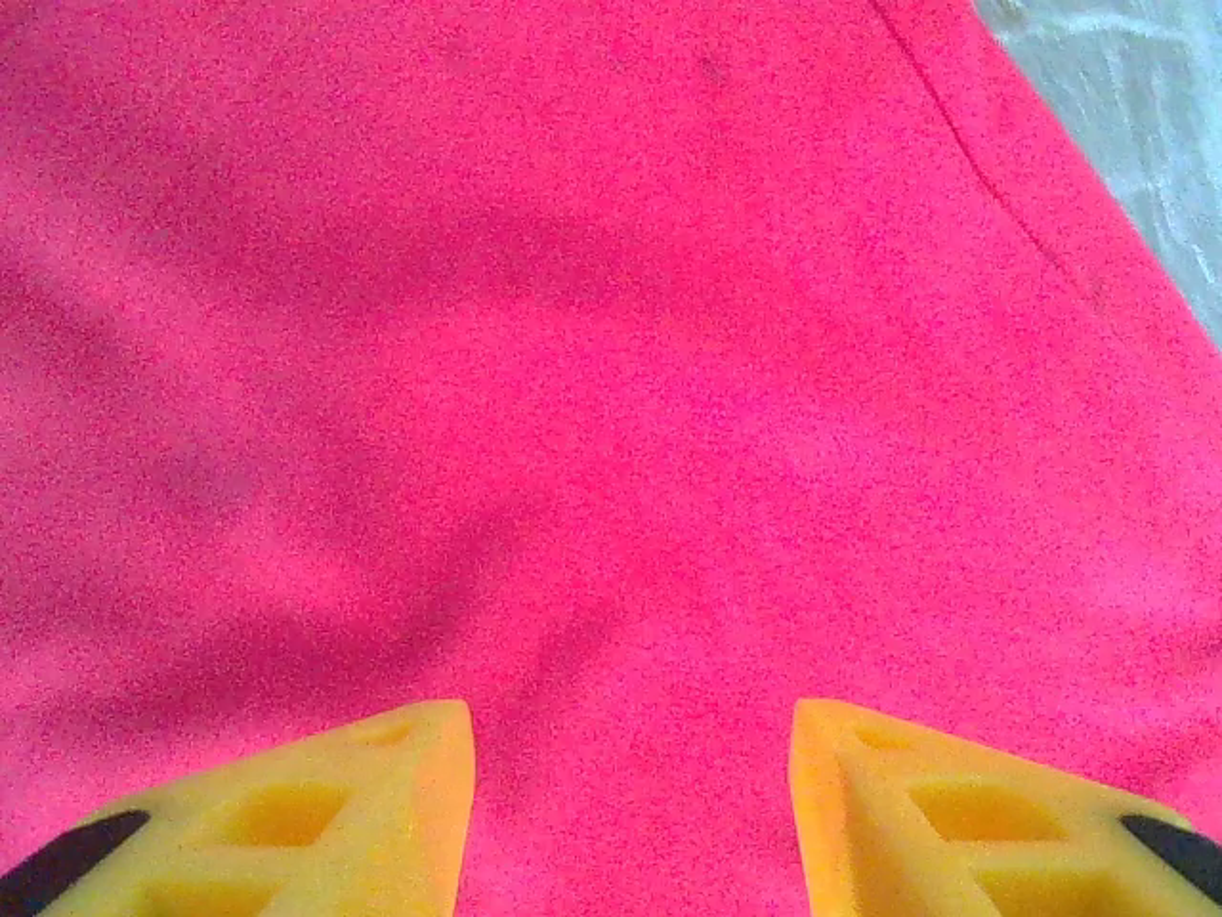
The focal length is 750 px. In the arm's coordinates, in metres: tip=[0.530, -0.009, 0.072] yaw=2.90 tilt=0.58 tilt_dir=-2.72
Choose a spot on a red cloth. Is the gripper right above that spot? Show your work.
Red cloth: pixel (631, 377)
Where the gripper would land: (508, 629)
Gap right in the image: about 0.023 m
Gap up in the image: about 0.045 m
Image right, in the arm's axes = (cos(yaw), sin(yaw)) = (cos(2.90), sin(2.90)) = (-0.971, 0.239)
Image up, in the arm's axes = (-sin(yaw), cos(yaw)) = (-0.239, -0.971)
Move = gap right * image right + gap up * image up = 0.023 * (-0.971, 0.239) + 0.045 * (-0.239, -0.971) = (-0.033, -0.038) m
Target = tip + move = (0.530, -0.009) + (-0.033, -0.038) = (0.497, -0.047) m
Length of the move = sqrt((-0.033)^2 + (-0.038)^2) = 0.050 m
Lined up (within 0.02 m)? 0.050 >= 0.02, so no
